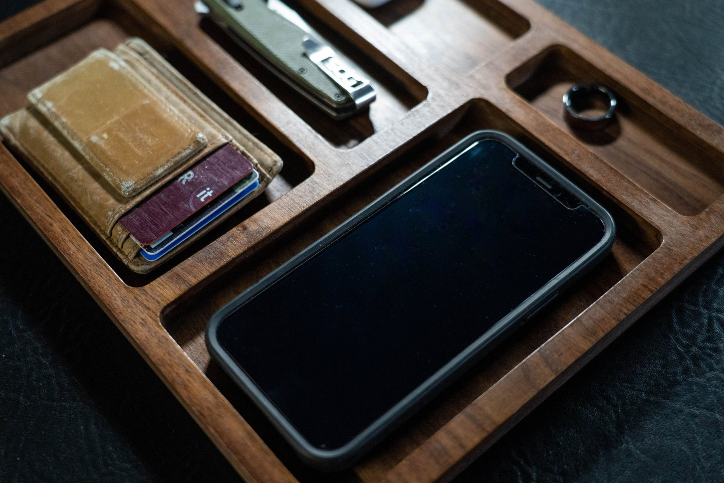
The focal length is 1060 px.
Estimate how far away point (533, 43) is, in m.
0.43
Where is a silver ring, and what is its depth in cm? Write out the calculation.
Position in the image: (586, 101)
Edge pixels: (563, 107), (618, 103)
Span in pixels = sqrt((618 - 563)^2 + (107 - 103)^2) = 55 px
True span: about 2.2 cm
Depth = focal length * true span / span in pixels = 1060 * 2.2 / 55 = 42.4 cm
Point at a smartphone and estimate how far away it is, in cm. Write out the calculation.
Position in the image: (406, 296)
Edge pixels: (255, 400), (571, 183)
Span in pixels = sqrt((571 - 255)^2 + (400 - 183)^2) = 383 px
True span: about 13.3 cm
Depth = focal length * true span / span in pixels = 1060 * 13.3 / 383 = 36.8 cm
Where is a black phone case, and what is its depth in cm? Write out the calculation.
Position in the image: (457, 362)
Edge pixels: (263, 411), (585, 193)
Span in pixels = sqrt((585 - 263)^2 + (411 - 193)^2) = 389 px
True span: about 13.0 cm
Depth = focal length * true span / span in pixels = 1060 * 13.0 / 389 = 35.4 cm
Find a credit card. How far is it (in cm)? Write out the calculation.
Position in the image: (185, 195)
Edge pixels: (130, 232), (245, 156)
Span in pixels = sqrt((245 - 130)^2 + (232 - 156)^2) = 138 px
True span: about 5.0 cm
Depth = focal length * true span / span in pixels = 1060 * 5.0 / 138 = 38.4 cm
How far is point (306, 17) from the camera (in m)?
0.46
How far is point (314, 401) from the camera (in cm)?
34.6
